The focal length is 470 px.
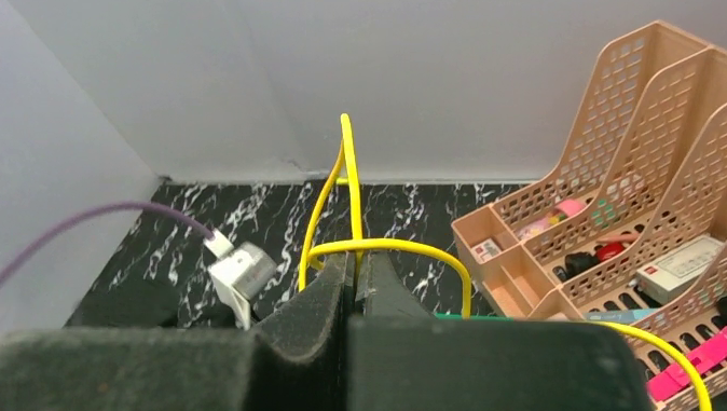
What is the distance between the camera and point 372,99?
0.786 metres

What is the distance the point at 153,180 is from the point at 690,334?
107.0cm

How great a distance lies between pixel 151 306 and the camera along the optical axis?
364mm

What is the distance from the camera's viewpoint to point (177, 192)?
1.043 m

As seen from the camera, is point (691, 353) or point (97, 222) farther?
point (97, 222)

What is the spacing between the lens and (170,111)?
931 millimetres

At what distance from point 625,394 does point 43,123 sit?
40.97 inches

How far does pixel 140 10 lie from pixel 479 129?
1.931 feet

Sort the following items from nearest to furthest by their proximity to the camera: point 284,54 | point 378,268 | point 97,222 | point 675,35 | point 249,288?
point 378,268 → point 249,288 → point 675,35 → point 284,54 → point 97,222

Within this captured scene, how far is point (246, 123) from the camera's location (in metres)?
0.904

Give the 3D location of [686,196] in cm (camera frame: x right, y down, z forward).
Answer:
(38.7, -1.0, 53.8)

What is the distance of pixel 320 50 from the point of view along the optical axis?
2.425 ft

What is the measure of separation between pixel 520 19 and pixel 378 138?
0.321 meters

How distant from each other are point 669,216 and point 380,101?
456mm

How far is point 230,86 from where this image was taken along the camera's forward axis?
2.774 ft

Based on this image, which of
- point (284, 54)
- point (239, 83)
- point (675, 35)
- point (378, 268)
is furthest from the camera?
point (239, 83)

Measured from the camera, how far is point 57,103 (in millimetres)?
887

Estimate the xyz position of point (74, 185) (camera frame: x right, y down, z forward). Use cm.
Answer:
(-55.9, -4.0, 92.5)

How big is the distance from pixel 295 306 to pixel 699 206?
643 mm

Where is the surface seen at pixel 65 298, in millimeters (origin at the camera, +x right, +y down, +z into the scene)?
(-564, 175, 907)

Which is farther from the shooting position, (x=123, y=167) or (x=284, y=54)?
(x=123, y=167)

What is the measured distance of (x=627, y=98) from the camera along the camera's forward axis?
627 mm

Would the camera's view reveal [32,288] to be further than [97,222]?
No
